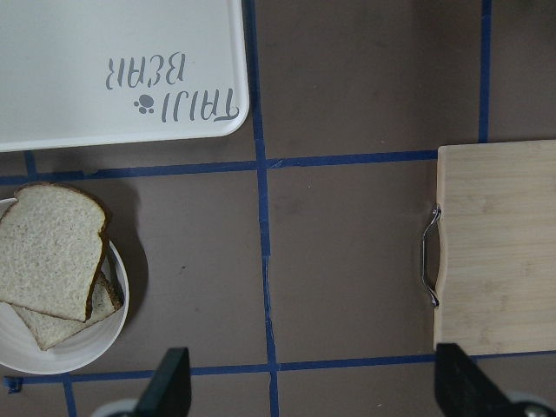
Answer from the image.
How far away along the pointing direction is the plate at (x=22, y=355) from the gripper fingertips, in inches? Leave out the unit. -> 11.2
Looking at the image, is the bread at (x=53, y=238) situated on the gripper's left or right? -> left
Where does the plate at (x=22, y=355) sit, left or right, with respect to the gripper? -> left
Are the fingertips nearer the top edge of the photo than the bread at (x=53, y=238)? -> no
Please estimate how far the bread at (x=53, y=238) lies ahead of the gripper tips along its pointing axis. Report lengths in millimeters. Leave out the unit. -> 241
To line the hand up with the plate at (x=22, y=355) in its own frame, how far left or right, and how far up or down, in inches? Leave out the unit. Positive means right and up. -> [-12.0, -5.3]
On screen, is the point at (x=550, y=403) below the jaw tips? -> yes
